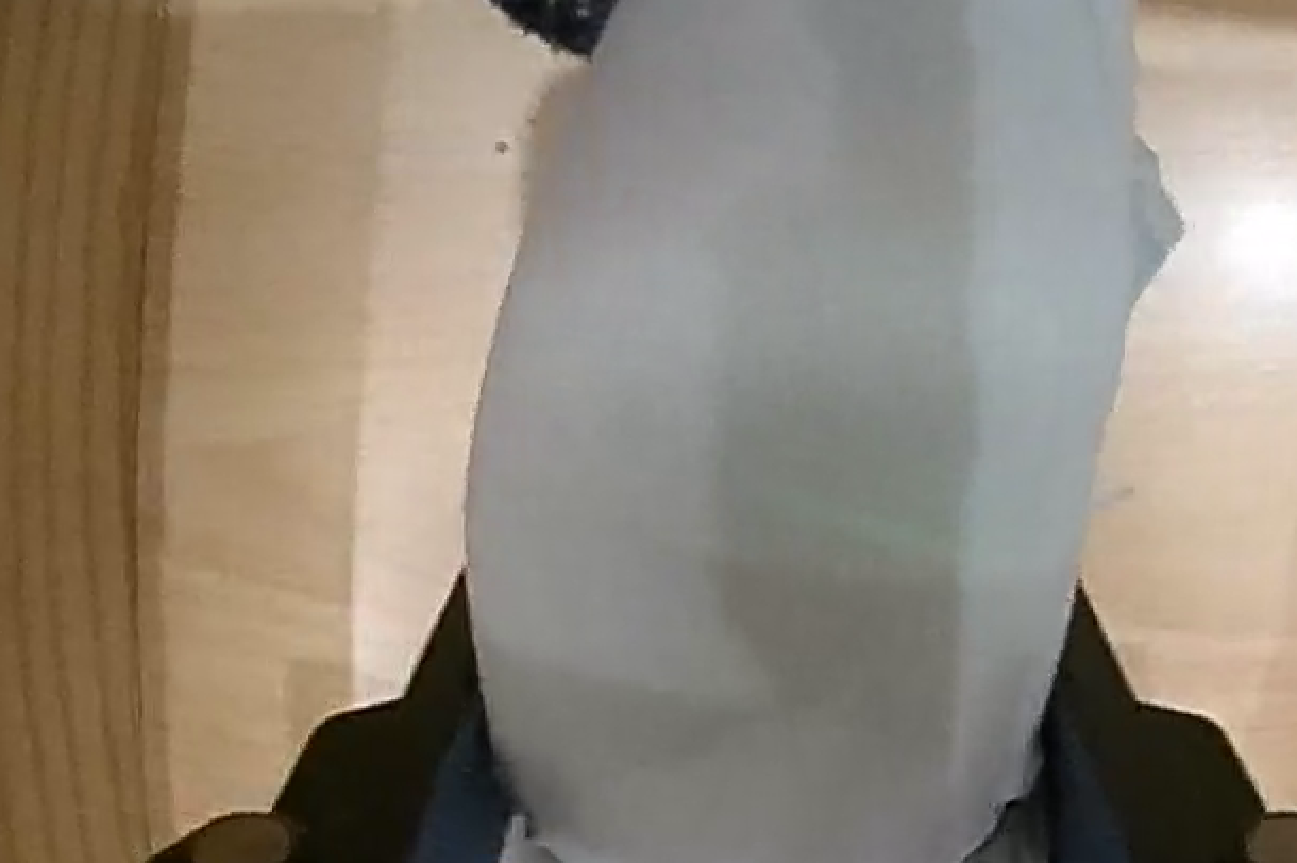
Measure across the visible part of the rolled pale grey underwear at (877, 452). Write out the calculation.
True size ≈ 4.7 cm
Edges: (473, 440), (1098, 460)
Size in pixels = sqrt((1098 - 473)^2 + (460 - 440)^2) = 625 px
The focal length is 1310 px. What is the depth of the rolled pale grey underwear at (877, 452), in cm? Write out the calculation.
Distance = focal length * true size / size in pixels = 1310 * 4.7 / 625 = 9.9 cm
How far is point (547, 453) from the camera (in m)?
0.095
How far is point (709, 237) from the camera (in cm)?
9.1
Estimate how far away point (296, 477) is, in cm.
16.1
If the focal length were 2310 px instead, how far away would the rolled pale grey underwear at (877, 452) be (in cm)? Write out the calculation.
Distance = focal length * true size / size in pixels = 2310 * 4.7 / 625 = 17.4 cm
